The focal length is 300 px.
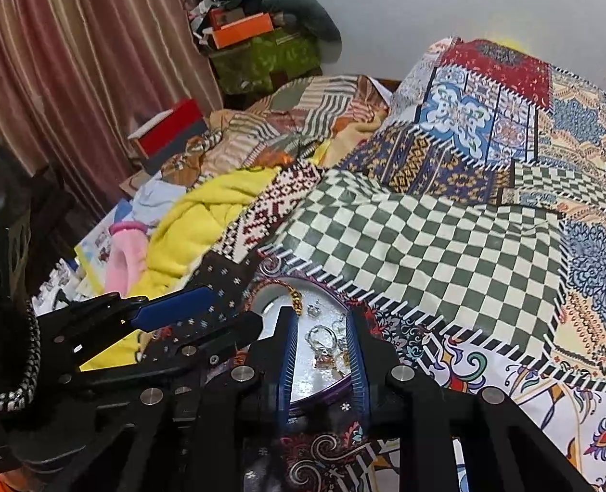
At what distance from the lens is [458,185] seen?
348 millimetres

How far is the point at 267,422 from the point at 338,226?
21.0 cm

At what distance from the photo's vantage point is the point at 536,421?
0.12 metres

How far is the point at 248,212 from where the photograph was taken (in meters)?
0.34

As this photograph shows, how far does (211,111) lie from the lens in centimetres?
154.7

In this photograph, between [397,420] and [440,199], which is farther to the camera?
[440,199]

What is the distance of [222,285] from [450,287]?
19.5cm

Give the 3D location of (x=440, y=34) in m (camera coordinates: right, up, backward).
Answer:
(0.605, 0.954, -0.983)

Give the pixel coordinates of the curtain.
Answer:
(62, 46)

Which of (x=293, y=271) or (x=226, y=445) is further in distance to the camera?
(x=293, y=271)

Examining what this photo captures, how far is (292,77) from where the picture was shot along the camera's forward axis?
135.2cm

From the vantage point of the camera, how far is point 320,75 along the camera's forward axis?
1.56 m

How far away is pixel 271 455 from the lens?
0.538 ft

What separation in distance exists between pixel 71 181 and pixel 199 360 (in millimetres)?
1654

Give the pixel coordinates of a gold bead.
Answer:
(296,299)

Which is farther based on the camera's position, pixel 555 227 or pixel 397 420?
pixel 555 227

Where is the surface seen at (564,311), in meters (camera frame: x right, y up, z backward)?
(0.194, -0.050, -0.154)

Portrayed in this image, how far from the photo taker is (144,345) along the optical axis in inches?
11.50

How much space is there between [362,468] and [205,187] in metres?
0.39
